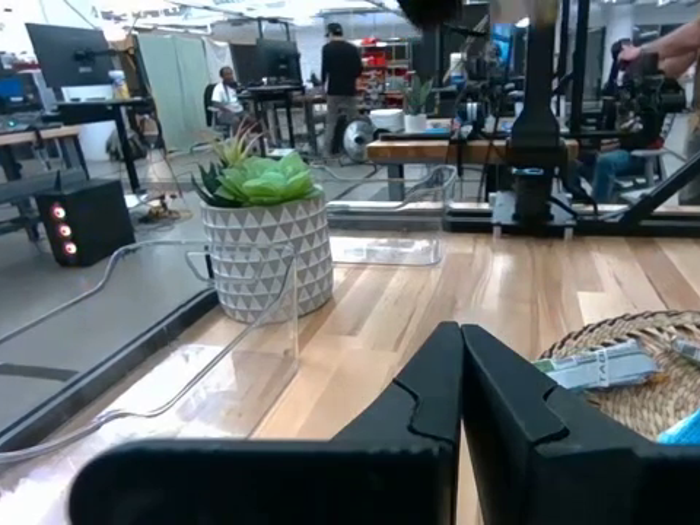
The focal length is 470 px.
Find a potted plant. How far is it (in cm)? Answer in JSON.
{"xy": [263, 197], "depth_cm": 46.4}
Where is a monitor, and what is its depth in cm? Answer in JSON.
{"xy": [72, 48], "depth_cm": 372.2}
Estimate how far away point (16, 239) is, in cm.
391.9
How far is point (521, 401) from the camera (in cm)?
6.8
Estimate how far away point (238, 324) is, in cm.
50.4
